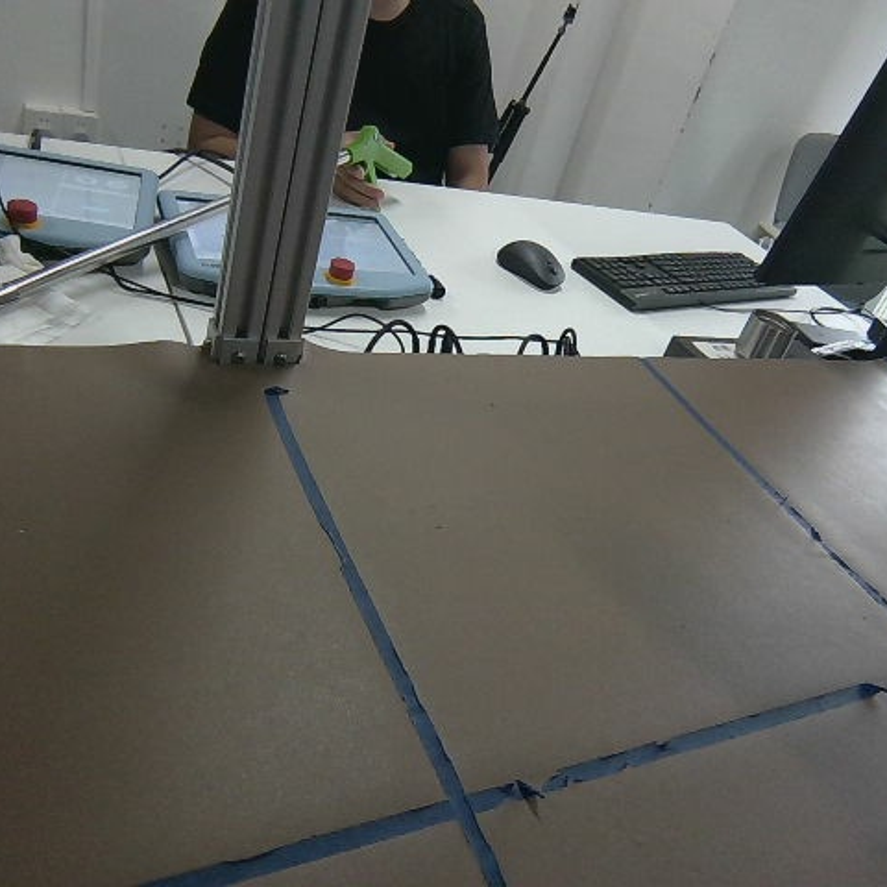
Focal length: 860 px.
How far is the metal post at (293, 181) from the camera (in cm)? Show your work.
Physical span ≈ 6.1 cm
Edge pixels: (237, 173), (329, 187)
Apparent span = sqrt((329 - 237)^2 + (187 - 173)^2) = 93 px
Distance from the camera = focal length * physical span / apparent span = 860 * 6.1 / 93 = 56.4 cm
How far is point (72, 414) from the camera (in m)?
0.553
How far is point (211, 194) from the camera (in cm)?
106.9
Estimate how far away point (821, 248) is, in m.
1.087
